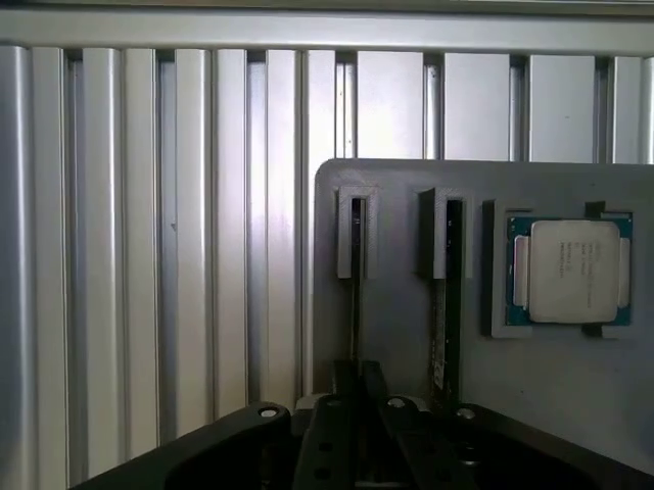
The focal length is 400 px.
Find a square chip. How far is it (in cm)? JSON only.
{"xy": [568, 270], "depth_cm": 16.0}
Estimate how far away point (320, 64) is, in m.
0.175
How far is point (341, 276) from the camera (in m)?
0.156
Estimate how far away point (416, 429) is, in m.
0.093
